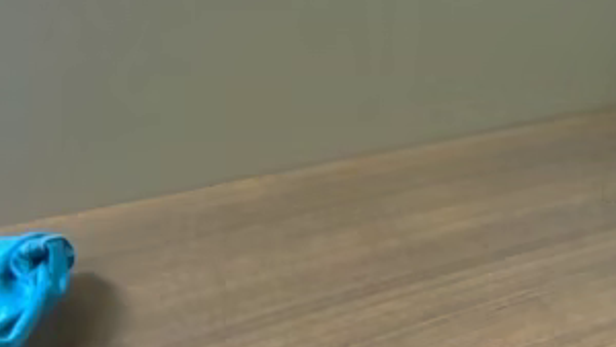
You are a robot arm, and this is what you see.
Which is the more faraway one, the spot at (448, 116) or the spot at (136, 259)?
spot at (448, 116)
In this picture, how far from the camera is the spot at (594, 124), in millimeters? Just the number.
681
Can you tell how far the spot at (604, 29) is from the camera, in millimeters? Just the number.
680
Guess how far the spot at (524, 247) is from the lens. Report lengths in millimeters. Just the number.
479
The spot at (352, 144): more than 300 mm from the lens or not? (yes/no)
yes
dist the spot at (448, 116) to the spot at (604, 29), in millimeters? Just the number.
200
